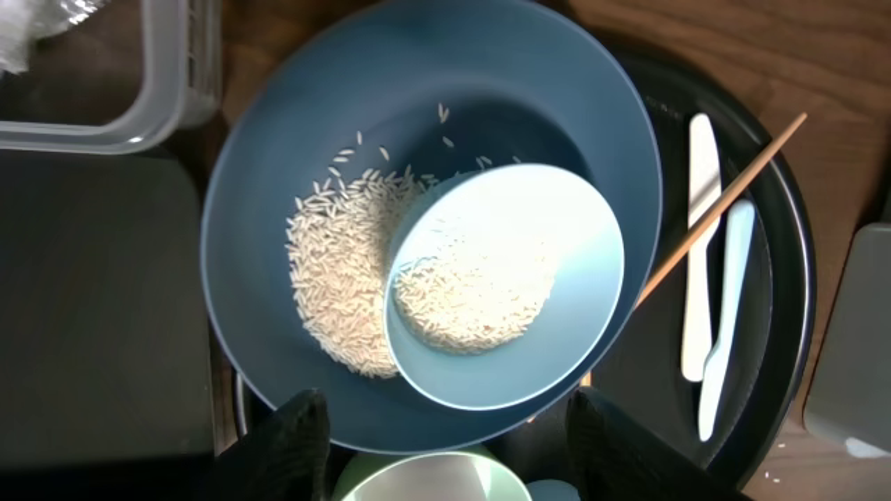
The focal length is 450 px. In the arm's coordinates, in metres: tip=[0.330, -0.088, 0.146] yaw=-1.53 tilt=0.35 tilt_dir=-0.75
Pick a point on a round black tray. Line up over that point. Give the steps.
Round black tray: at (780, 306)
Where the gripper would land: (377, 262)
Error right in the picture ~ 0.274 m
Error up in the picture ~ -0.047 m
Picture right, in the arm's axes = (cos(yaw), sin(yaw)) = (cos(-1.53), sin(-1.53)) = (0.041, -0.999)
Picture up, in the arm's axes = (-sin(yaw), cos(yaw)) = (0.999, 0.041)
Move = error right * picture right + error up * picture up = 0.274 * (0.041, -0.999) + (-0.047) * (0.999, 0.041) = (-0.036, -0.276) m
Target = tip + move = (0.330, -0.088) + (-0.036, -0.276) = (0.294, -0.364) m
Distance to move = sqrt((-0.036)**2 + (-0.276)**2) = 0.278 m
Lined up before moving (within 0.02 m)? 0.278 >= 0.02, so no
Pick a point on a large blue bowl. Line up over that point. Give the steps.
Large blue bowl: at (320, 181)
Where the gripper would land: (377, 262)
Error right in the picture ~ -0.025 m
Error up in the picture ~ 0.040 m
Picture right, in the arm's axes = (cos(yaw), sin(yaw)) = (cos(-1.53), sin(-1.53)) = (0.041, -0.999)
Picture up, in the arm's axes = (-sin(yaw), cos(yaw)) = (0.999, 0.041)
Move = error right * picture right + error up * picture up = -0.025 * (0.041, -0.999) + 0.040 * (0.999, 0.041) = (0.039, 0.027) m
Target = tip + move = (0.330, -0.088) + (0.039, 0.027) = (0.369, -0.061) m
Distance to move = sqrt(0.039**2 + 0.027**2) = 0.047 m
Lined up before moving (within 0.02 m)? 0.047 >= 0.02, so no
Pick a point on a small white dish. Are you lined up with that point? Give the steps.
Small white dish: at (529, 209)
Where the gripper would land: (377, 262)
Error right in the picture ~ 0.076 m
Error up in the picture ~ 0.026 m
Picture right, in the arm's axes = (cos(yaw), sin(yaw)) = (cos(-1.53), sin(-1.53)) = (0.041, -0.999)
Picture up, in the arm's axes = (-sin(yaw), cos(yaw)) = (0.999, 0.041)
Move = error right * picture right + error up * picture up = 0.076 * (0.041, -0.999) + 0.026 * (0.999, 0.041) = (0.029, -0.075) m
Target = tip + move = (0.330, -0.088) + (0.029, -0.075) = (0.359, -0.163) m
Distance to move = sqrt(0.029**2 + (-0.075)**2) = 0.080 m
Lined up (within 0.02 m)? 0.080 >= 0.02, so no
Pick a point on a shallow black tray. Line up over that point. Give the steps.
Shallow black tray: at (96, 306)
Where the gripper would land: (377, 262)
Error right in the picture ~ -0.133 m
Error up in the picture ~ -0.020 m
Picture right, in the arm's axes = (cos(yaw), sin(yaw)) = (cos(-1.53), sin(-1.53)) = (0.041, -0.999)
Picture up, in the arm's axes = (-sin(yaw), cos(yaw)) = (0.999, 0.041)
Move = error right * picture right + error up * picture up = -0.133 * (0.041, -0.999) + (-0.020) * (0.999, 0.041) = (-0.025, 0.132) m
Target = tip + move = (0.330, -0.088) + (-0.025, 0.132) = (0.305, 0.044) m
Distance to move = sqrt((-0.025)**2 + 0.132**2) = 0.134 m
Lined up before moving (within 0.02 m)? 0.134 >= 0.02, so no
